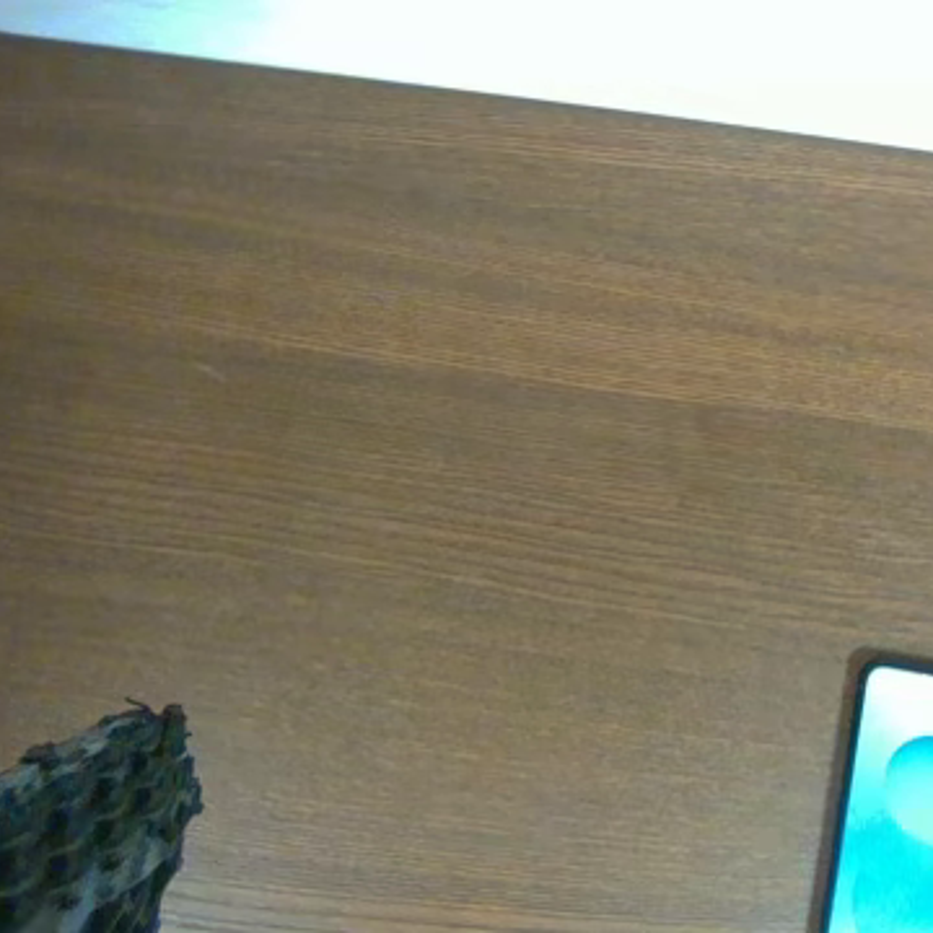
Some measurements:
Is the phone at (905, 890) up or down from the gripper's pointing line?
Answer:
The gripper should go down.
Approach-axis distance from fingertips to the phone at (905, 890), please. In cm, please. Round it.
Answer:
19 cm in the pointing direction.
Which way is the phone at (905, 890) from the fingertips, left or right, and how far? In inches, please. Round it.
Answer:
Roughly 6 in right.
